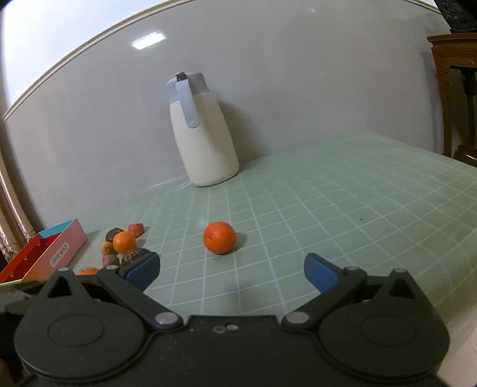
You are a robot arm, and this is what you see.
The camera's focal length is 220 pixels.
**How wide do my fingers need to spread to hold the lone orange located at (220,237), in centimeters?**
4.0 centimeters

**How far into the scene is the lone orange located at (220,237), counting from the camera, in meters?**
0.249 meters

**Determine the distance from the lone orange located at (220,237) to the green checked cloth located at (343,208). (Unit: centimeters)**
16.4 centimeters

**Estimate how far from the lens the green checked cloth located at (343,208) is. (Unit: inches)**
10.5 inches

